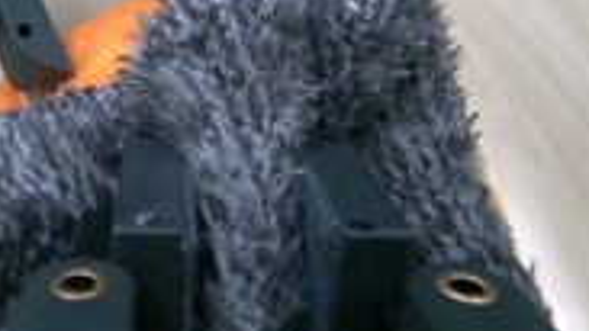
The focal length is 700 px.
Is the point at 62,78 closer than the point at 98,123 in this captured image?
No

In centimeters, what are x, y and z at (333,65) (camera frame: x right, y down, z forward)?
(0.4, -1.2, 8.8)

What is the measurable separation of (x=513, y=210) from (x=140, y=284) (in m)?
0.22

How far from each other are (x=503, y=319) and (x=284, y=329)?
23 mm

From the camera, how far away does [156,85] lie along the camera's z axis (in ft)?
0.28

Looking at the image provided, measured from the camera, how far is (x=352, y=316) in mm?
76

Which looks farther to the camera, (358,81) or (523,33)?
(523,33)

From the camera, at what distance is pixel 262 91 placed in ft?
0.28

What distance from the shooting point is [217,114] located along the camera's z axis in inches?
3.29

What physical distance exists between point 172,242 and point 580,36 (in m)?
0.30

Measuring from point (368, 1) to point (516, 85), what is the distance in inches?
9.43

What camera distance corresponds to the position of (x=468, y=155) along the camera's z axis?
95mm

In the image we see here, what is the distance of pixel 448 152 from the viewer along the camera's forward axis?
3.69 inches

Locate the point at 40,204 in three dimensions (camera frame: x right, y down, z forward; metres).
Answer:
(-0.031, 0.005, 0.081)

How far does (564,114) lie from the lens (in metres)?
0.30

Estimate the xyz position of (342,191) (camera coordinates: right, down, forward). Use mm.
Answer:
(5, 3, 79)

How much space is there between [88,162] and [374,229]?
36 millimetres

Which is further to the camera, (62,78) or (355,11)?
(62,78)

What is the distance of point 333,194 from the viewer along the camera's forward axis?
79mm

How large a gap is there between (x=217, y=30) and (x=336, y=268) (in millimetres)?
31

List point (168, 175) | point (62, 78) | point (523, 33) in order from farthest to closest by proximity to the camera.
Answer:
point (523, 33), point (62, 78), point (168, 175)

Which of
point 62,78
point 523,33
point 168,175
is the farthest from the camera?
point 523,33

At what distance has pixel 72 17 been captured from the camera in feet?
1.04
